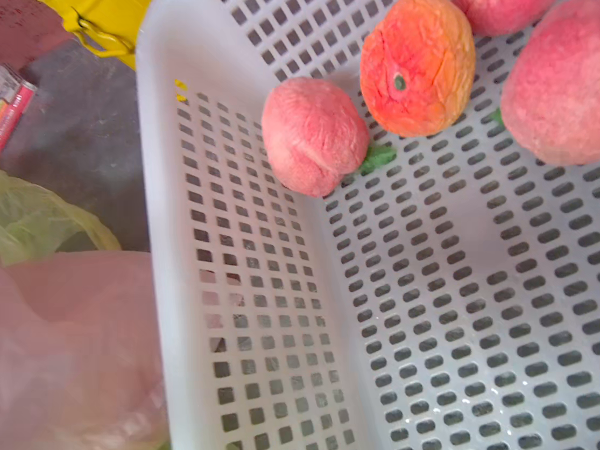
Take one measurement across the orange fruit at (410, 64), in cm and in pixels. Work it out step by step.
True span ~ 6.1 cm
Endpoints: (360, 64), (474, 64)
Span in pixels = 474 - 360 = 114 px
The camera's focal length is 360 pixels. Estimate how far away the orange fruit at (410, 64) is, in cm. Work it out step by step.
Distance from the camera = focal length * true span / span in pixels = 360 * 6.1 / 114 = 19.3 cm
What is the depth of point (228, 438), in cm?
15.0
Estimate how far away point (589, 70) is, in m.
0.150
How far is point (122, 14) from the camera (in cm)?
27.3
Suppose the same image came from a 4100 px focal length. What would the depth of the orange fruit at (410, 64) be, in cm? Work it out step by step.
Distance from the camera = focal length * true span / span in pixels = 4100 * 6.1 / 114 = 219.4 cm
